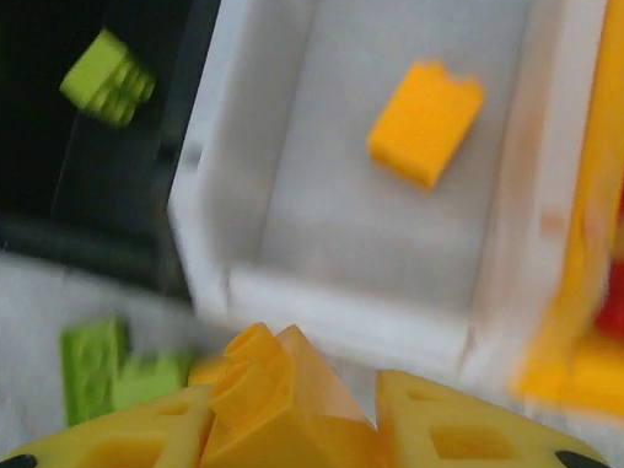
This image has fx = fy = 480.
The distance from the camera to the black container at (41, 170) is 23.1 cm.
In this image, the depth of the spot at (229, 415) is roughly 7.2 cm.
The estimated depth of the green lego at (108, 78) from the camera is 22.0 cm.
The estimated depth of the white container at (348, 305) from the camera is 17.7 cm.
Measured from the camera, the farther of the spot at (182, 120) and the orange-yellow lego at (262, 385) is the spot at (182, 120).
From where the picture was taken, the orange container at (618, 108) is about 13.5 cm away.
